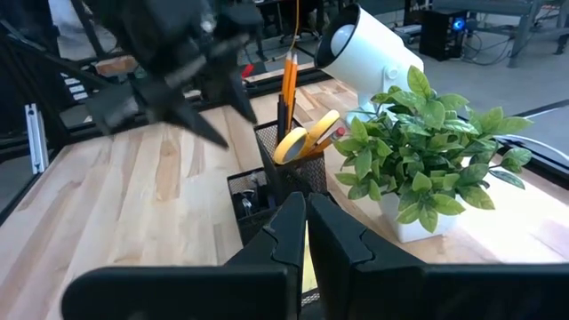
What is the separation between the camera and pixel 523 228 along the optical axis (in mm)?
300

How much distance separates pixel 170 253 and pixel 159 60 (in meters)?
0.22

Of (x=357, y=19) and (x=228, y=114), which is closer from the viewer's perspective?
(x=357, y=19)

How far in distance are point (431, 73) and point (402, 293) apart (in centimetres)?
340.5

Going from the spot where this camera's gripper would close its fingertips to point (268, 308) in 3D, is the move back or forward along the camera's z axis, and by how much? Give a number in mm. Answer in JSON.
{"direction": "back", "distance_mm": 74}

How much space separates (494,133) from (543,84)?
119.58 inches

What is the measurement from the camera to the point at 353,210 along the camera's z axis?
0.36 m

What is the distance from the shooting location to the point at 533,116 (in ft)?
6.63

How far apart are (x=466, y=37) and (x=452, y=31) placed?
233 millimetres

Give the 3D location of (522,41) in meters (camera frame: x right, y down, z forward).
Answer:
(2.294, -1.113, 2.745)

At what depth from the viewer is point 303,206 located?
91 mm

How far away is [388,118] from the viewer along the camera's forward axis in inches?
10.85

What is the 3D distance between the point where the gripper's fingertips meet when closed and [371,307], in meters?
0.06

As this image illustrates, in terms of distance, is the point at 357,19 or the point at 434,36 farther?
the point at 434,36

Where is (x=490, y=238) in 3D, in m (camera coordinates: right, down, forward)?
(0.215, 0.084, 0.297)

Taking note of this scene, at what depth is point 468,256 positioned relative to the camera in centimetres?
28.4

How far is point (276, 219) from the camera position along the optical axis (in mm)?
81

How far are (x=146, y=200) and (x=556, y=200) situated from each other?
53.2 centimetres

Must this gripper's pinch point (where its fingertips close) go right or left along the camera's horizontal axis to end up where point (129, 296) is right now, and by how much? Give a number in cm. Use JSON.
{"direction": "left", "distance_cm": 2.9}

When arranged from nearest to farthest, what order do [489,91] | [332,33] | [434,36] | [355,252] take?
[355,252]
[332,33]
[489,91]
[434,36]

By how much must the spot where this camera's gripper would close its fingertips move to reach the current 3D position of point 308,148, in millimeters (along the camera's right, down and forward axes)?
(13, -27, 168)

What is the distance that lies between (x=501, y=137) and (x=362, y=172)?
0.947ft

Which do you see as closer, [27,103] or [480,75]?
[27,103]

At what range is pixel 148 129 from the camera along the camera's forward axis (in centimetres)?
67.0

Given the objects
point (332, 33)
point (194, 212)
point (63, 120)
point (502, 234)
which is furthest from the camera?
point (63, 120)

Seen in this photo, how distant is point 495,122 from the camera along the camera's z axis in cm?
22.4

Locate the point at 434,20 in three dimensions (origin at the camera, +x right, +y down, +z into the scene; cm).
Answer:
(169.1, -153.8, 320.6)
